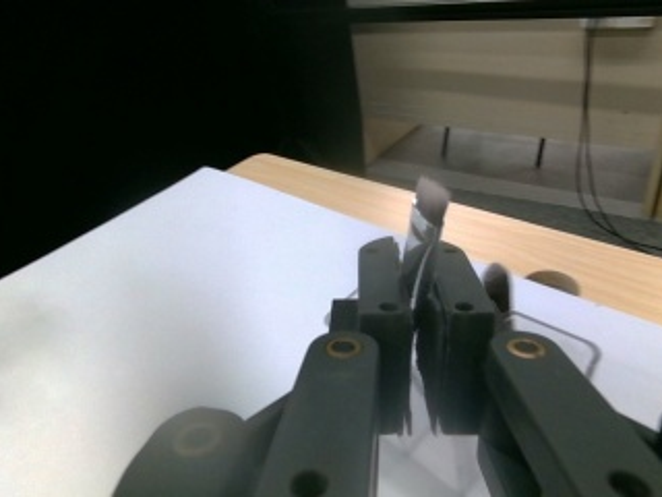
What's the z-distance of the surface at x=460, y=32 from the camera in millimetres? Answer in a sentence.
Answer:
The surface at x=460, y=32 is at a depth of 1409 mm.
What's the z-distance of the surface at x=85, y=156 from the camera in millimetres? Answer in a sentence.
Answer:
The surface at x=85, y=156 is at a depth of 941 mm.
What's the z-distance of the surface at x=553, y=73 from the camera in millimetres? Answer in a sentence.
Answer:
The surface at x=553, y=73 is at a depth of 1281 mm.
